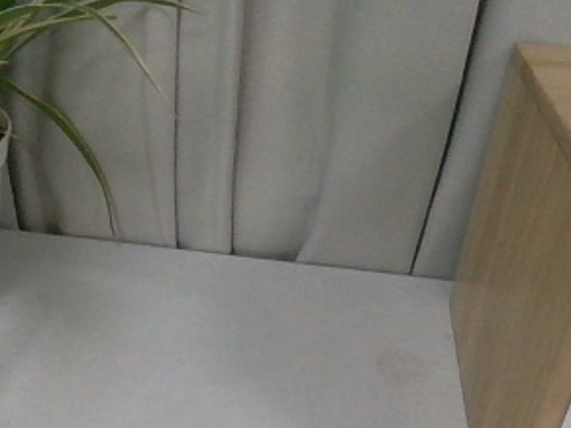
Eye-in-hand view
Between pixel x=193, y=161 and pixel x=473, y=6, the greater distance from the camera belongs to pixel x=193, y=161.
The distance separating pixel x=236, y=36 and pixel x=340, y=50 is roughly eight centimetres.
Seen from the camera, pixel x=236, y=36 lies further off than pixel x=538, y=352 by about nineteen centimetres.
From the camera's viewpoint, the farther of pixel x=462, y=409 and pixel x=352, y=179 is pixel x=352, y=179.
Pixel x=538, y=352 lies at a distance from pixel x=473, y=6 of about twenty-seven centimetres.
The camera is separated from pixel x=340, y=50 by sixty-one centimetres.
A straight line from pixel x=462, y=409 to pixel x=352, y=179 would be twenty-one centimetres long.
